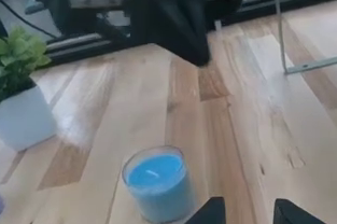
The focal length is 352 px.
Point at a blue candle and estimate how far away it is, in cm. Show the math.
Location: (159, 184)
Endpoints: (130, 193), (188, 177)
Size in the image = sqrt((188 - 130)**2 + (193 - 177)**2) = 60 px
Actual size ~ 4.7 cm
Depth = focal length * actual size / size in the image = 352 * 4.7 / 60 = 27.6 cm
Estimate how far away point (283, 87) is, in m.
0.43
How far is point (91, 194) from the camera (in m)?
0.34
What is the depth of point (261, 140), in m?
0.35
